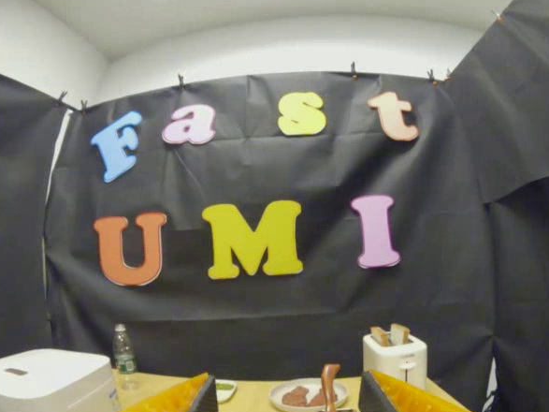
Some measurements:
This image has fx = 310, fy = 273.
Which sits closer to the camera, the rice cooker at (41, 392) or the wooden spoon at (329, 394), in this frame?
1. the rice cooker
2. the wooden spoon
1
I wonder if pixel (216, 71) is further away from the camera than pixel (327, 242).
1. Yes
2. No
1
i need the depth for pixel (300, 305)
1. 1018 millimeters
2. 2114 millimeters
1
